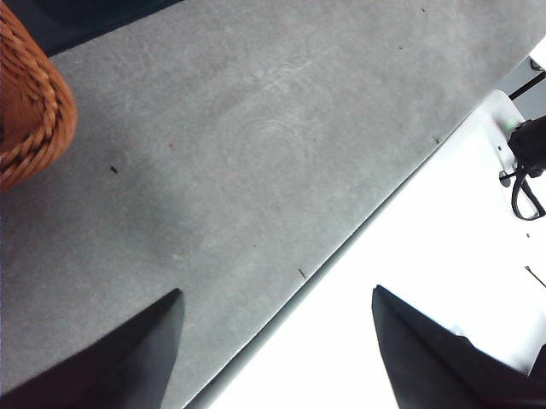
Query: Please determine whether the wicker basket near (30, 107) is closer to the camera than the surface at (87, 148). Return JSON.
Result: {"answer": true}
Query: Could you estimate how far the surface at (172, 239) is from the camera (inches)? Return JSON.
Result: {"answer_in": 10.6}
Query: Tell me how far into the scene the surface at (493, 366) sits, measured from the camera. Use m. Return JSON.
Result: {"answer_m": 0.076}
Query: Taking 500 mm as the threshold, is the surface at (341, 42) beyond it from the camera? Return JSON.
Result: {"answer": false}
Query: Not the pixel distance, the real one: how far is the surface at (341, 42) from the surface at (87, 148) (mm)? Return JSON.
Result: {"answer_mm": 258}
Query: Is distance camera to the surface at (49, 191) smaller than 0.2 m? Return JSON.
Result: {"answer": false}
